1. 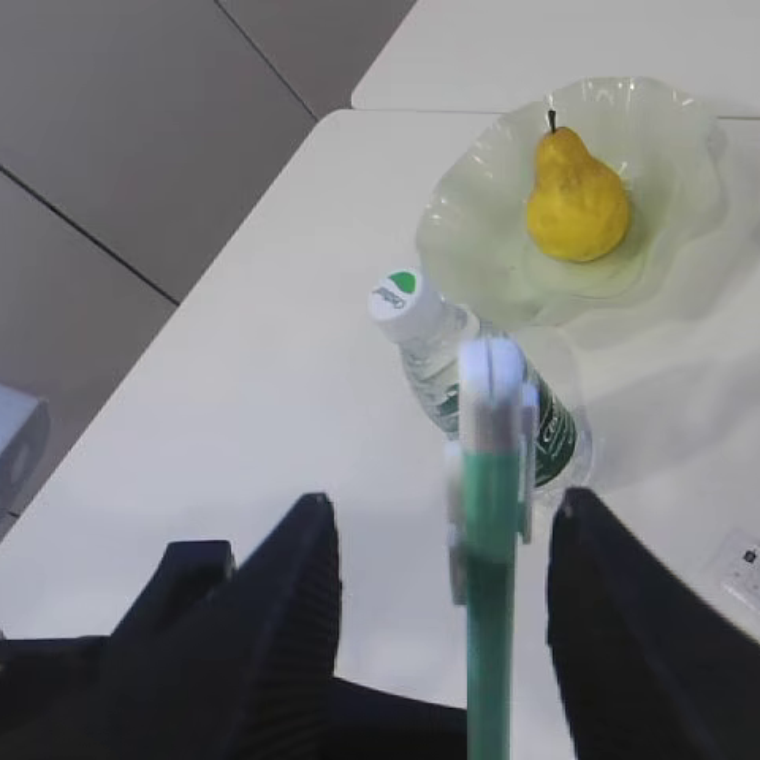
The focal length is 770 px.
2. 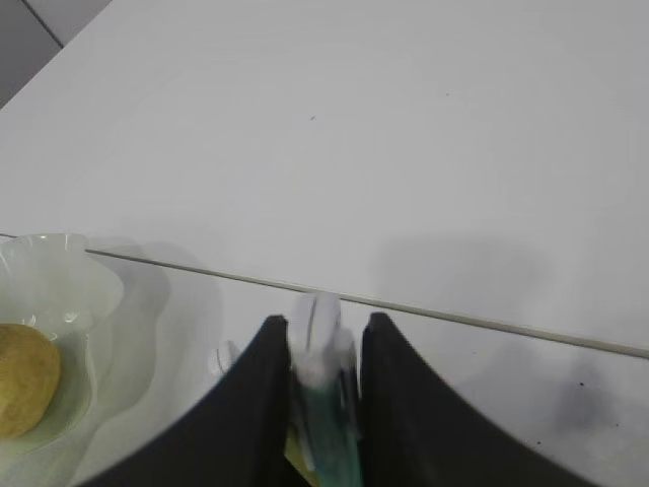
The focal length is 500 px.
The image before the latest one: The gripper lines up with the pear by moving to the right.
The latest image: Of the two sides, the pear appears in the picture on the left.
